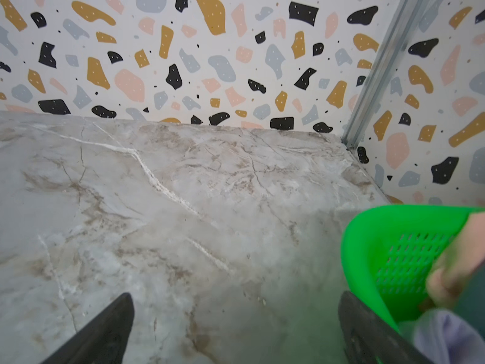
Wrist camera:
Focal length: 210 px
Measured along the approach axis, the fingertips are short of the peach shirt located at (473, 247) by 0.054 meters.
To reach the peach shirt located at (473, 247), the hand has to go right.
